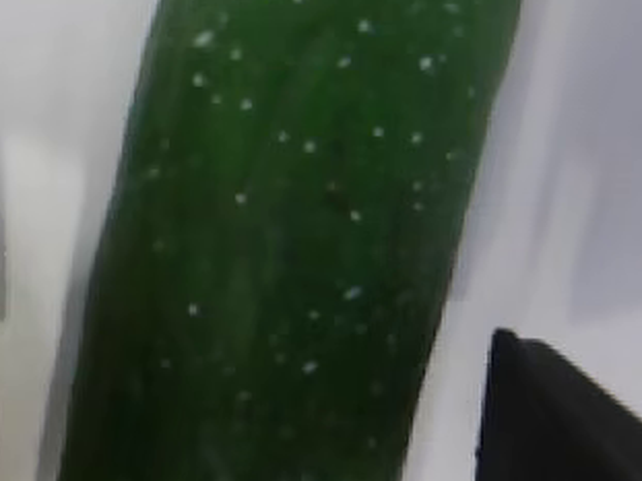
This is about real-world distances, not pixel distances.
The segment joining pixel [424, 153] and pixel [525, 139] has a length of 4.1 cm.
The 3D distance between pixel [302, 91] and pixel [106, 362] comes to 4.0 cm.
The estimated depth of pixel [525, 139] from the camera is 14.7 cm.
Along the camera's viewing axis, pixel [508, 153] is 14.7 cm out.
